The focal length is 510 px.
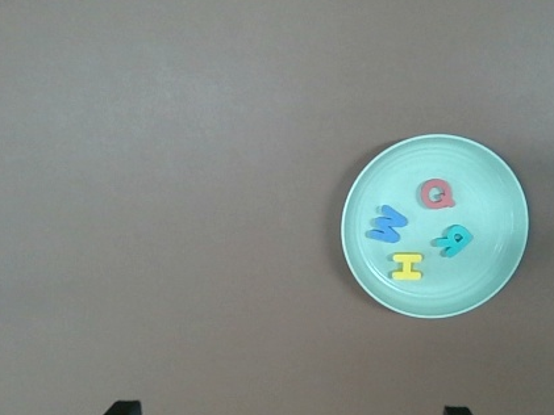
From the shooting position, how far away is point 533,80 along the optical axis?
0.523m

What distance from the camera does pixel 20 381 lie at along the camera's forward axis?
2.074 feet

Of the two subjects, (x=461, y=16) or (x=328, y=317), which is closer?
(x=461, y=16)

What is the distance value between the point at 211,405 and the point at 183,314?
4.68 inches

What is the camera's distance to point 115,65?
1.862 ft

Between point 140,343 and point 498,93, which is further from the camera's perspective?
point 140,343

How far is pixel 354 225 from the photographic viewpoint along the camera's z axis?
0.552m

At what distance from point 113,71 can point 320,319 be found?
35.4cm

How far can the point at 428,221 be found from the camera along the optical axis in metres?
0.550

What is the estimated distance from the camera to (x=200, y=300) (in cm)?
59.5

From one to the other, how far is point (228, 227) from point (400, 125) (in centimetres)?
22.0

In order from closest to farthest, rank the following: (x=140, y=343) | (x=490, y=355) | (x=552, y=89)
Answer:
1. (x=552, y=89)
2. (x=490, y=355)
3. (x=140, y=343)

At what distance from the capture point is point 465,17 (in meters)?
0.523

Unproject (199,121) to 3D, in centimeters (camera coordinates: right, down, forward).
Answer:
(-8.2, -9.2, 56.7)

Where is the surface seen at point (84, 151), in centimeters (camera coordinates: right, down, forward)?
(-20.9, -6.0, 58.4)

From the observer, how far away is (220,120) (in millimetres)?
564

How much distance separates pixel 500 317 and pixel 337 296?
0.626 feet

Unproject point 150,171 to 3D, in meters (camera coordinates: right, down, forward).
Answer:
(-0.138, -0.039, 0.580)

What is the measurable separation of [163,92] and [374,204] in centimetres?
25.6

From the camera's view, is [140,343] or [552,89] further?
[140,343]

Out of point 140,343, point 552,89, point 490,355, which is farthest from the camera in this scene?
point 140,343

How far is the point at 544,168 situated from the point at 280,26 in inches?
12.63

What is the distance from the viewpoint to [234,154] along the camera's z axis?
56.8 cm
